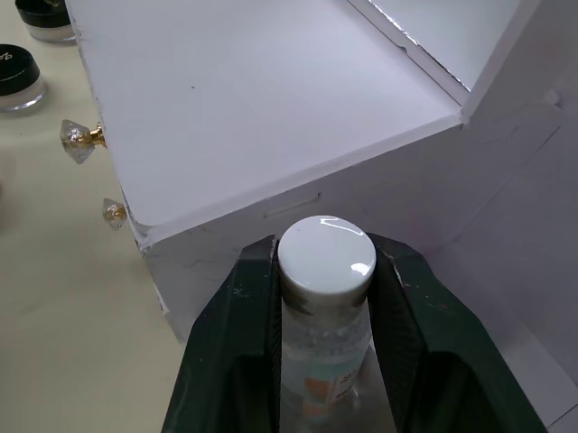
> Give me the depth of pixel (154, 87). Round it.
13 cm
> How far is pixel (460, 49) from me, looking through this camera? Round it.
14 cm
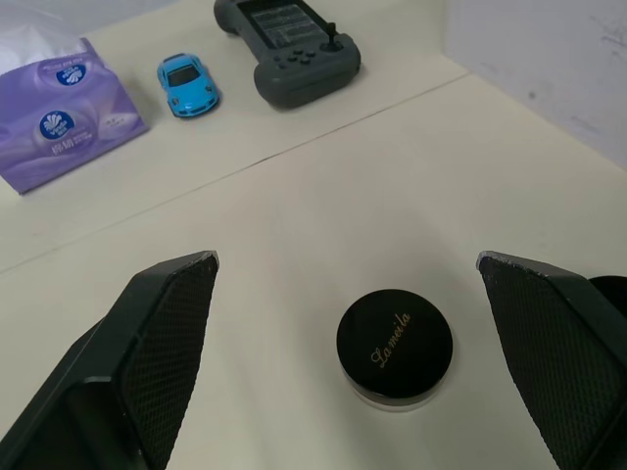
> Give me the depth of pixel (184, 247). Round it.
25 cm
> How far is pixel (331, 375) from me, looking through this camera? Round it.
18 cm
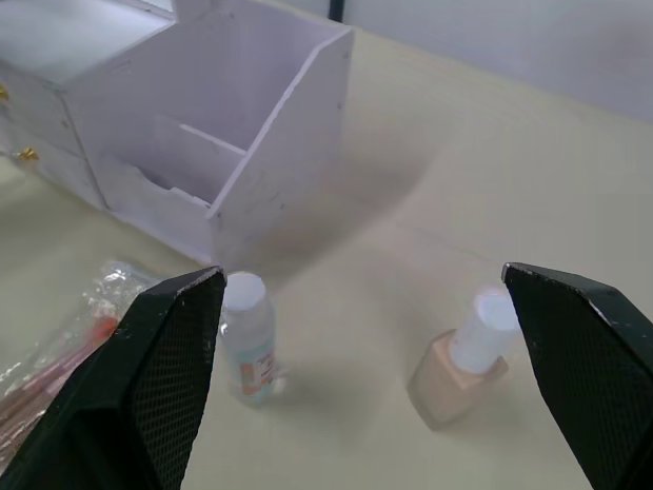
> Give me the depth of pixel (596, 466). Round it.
7 cm
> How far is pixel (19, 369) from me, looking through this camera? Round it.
26 cm
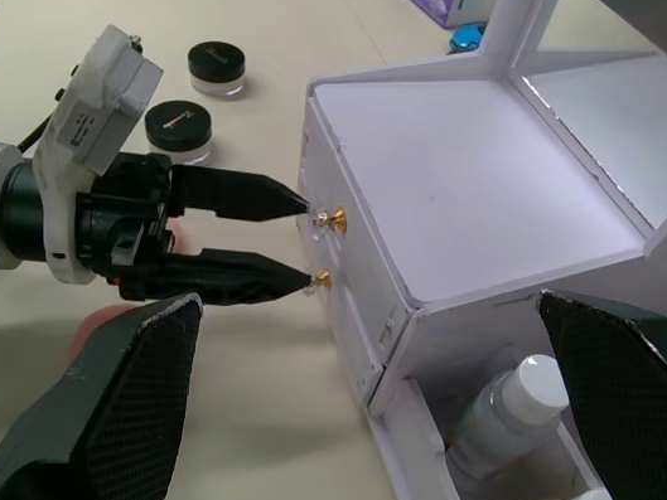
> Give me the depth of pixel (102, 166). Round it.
19 cm
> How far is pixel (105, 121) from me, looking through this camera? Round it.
18 cm
